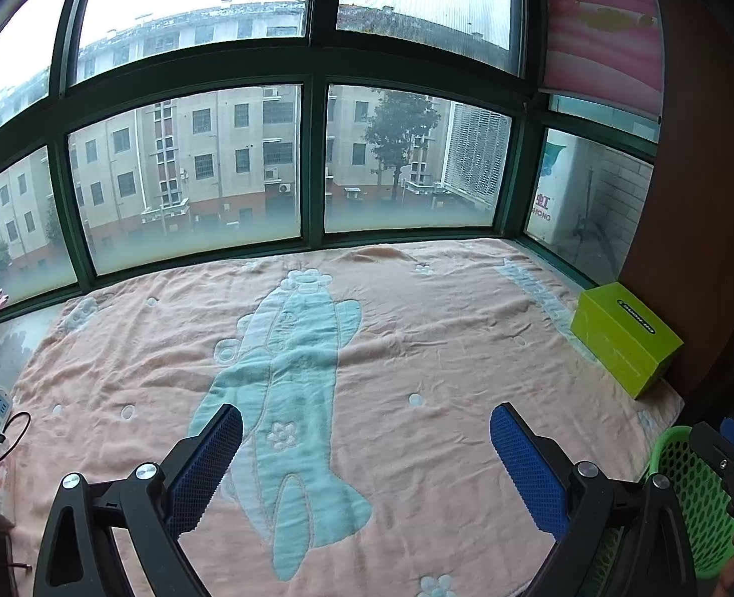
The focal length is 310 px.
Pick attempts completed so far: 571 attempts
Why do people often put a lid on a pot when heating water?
A lid keeps the heat in, so the water boils faster.
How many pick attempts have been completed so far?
571 pick attempts have been completed so far.
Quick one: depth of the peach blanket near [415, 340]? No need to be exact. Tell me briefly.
The estimated depth of the peach blanket near [415, 340] from the camera is 18 inches.
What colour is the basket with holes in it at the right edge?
The basket is green.
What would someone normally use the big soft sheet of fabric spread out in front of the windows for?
Keeping warm or covering a bed
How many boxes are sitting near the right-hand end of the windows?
One
